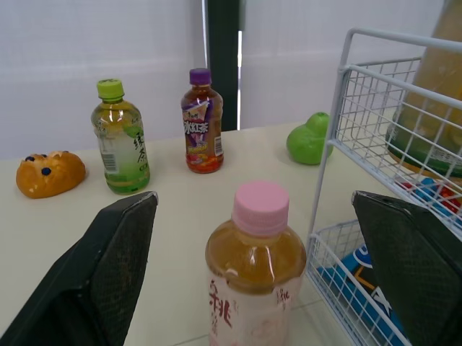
Who's farther from the camera here, the purple-capped bottle at (x=201, y=104) or the pink-capped bottle at (x=255, y=255)? Tell me briefly. The more distant is the purple-capped bottle.
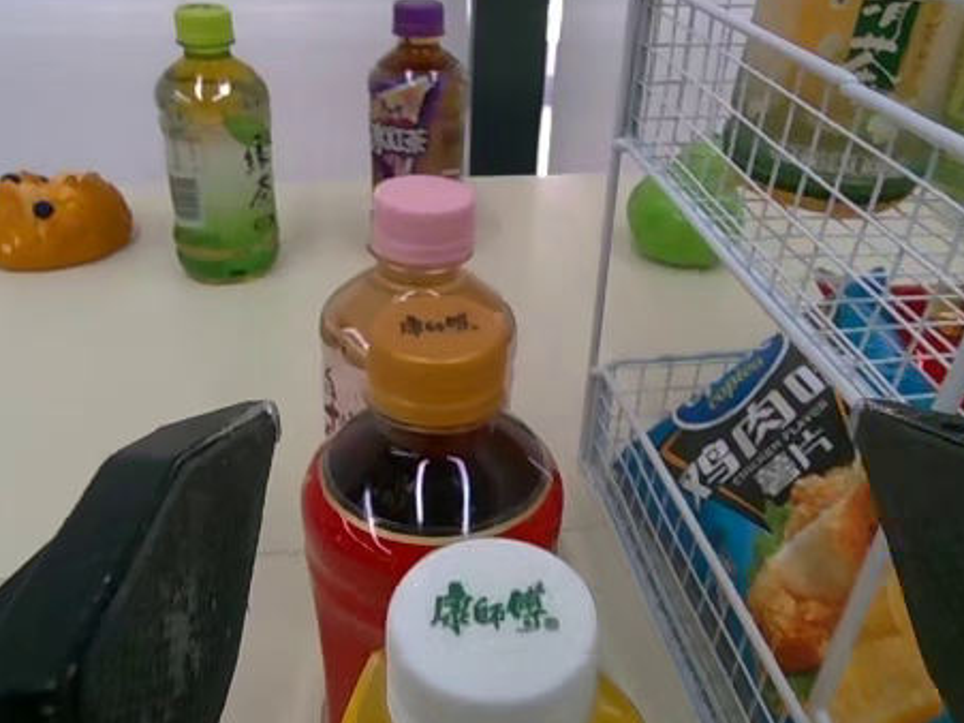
Who's farther from the camera here, the pink-capped bottle at (x=420, y=212) or the small green tea bottle at (x=210, y=95)? Tell me briefly. The more distant is the small green tea bottle.
